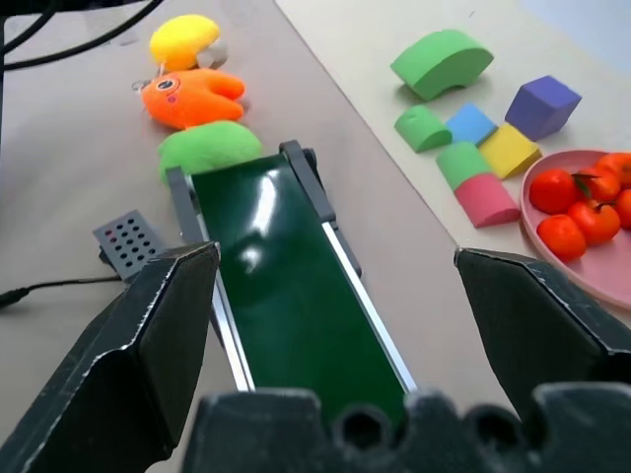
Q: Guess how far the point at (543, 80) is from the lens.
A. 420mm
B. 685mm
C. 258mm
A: A
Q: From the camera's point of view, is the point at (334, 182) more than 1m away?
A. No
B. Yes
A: A
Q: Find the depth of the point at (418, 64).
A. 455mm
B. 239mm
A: A
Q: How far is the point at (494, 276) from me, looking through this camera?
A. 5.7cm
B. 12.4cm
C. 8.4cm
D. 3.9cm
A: C
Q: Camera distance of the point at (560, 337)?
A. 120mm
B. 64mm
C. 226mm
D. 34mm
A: B
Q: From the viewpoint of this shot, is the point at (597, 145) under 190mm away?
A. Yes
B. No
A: B
